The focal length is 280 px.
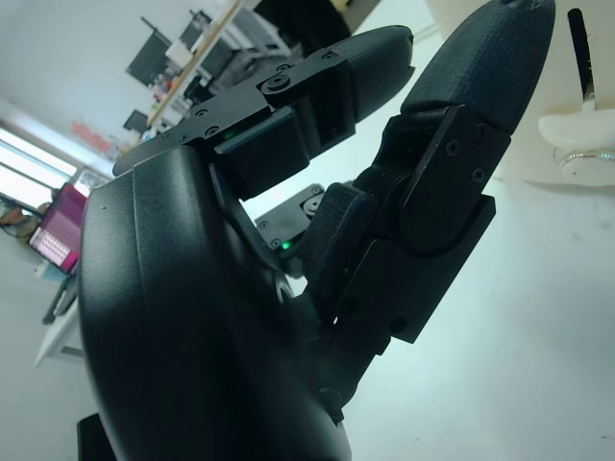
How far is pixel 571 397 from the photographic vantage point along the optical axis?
14.3cm

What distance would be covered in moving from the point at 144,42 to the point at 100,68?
0.564 metres

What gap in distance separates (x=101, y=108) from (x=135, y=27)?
970mm

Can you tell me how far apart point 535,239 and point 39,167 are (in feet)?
14.613

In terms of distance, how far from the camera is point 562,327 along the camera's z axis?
159 millimetres

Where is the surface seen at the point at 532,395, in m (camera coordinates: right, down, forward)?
(0.129, 0.095, 0.154)

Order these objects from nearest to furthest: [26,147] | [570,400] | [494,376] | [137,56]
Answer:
[570,400] < [494,376] < [137,56] < [26,147]

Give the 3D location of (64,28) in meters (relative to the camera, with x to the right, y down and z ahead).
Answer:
(-2.315, -1.924, 2.738)

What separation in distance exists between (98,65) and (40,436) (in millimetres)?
3252

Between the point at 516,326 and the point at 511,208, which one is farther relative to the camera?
the point at 511,208

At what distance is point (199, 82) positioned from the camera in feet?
8.508

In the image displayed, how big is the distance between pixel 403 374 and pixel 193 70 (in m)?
2.920

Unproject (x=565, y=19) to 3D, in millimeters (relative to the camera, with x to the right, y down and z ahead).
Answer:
(103, -78, 105)

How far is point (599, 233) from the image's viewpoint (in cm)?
16.7

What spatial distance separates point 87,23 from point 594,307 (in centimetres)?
396.4

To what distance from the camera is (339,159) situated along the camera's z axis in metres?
0.406

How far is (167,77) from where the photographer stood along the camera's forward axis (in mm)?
2790

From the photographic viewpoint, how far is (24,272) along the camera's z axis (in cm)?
183.7

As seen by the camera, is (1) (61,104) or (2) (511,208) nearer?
(2) (511,208)

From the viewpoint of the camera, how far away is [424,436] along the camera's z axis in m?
0.181

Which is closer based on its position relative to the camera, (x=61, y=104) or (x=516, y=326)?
(x=516, y=326)

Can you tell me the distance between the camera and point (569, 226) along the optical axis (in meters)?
0.181

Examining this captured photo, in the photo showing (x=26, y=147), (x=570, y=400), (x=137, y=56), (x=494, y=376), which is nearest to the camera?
(x=570, y=400)
